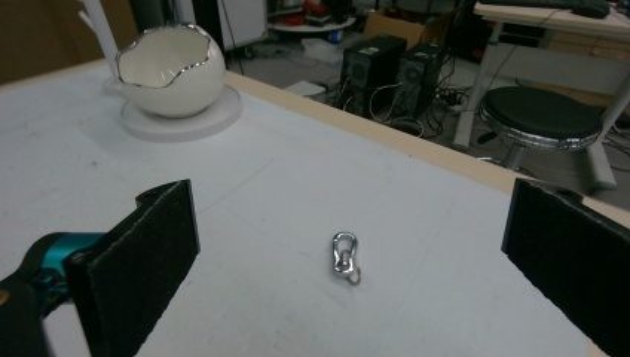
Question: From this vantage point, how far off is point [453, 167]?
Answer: Its depth is about 41.7 centimetres.

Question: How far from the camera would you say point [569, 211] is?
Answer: That's 7.3 centimetres.

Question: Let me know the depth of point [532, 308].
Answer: 24.8 centimetres, roughly.

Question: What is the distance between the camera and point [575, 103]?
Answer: It's 96.9 centimetres away.

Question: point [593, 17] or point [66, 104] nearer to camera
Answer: Point [66, 104], by the look of it.

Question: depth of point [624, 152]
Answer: I'd say 160.9 centimetres.

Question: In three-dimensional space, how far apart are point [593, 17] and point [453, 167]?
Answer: I get 104.9 centimetres.

